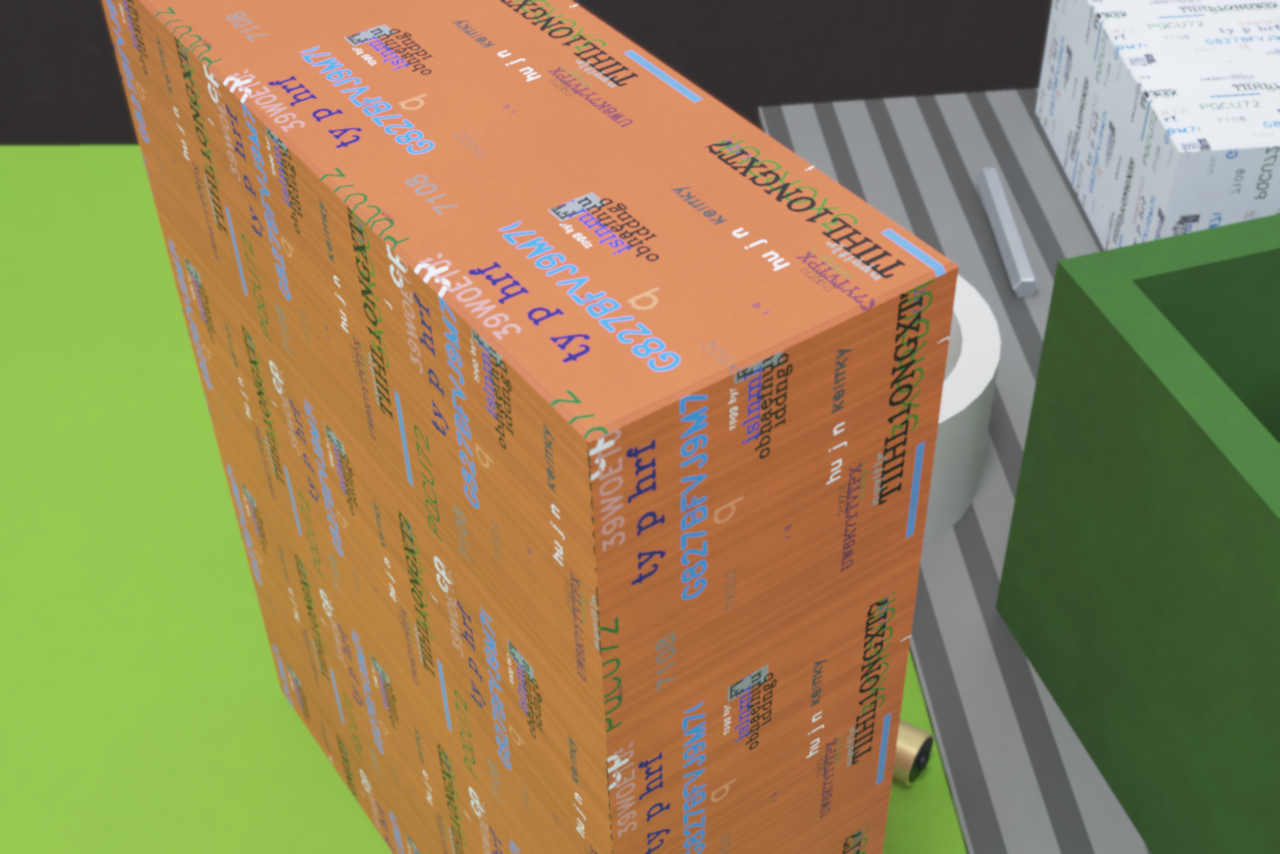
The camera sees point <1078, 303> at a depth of 15in.
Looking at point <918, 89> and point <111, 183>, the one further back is point <918, 89>.
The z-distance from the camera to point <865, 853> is 12in.
